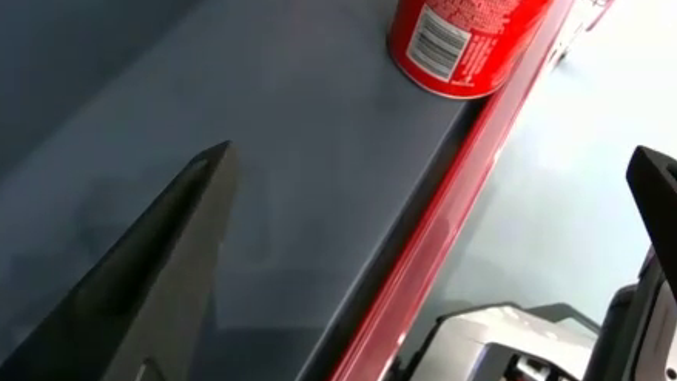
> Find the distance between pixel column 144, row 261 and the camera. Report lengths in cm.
Roughly 9.3 cm
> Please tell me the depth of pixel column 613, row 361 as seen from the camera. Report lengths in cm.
Roughly 37.9 cm
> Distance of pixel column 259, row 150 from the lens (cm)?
Roughly 22.4 cm
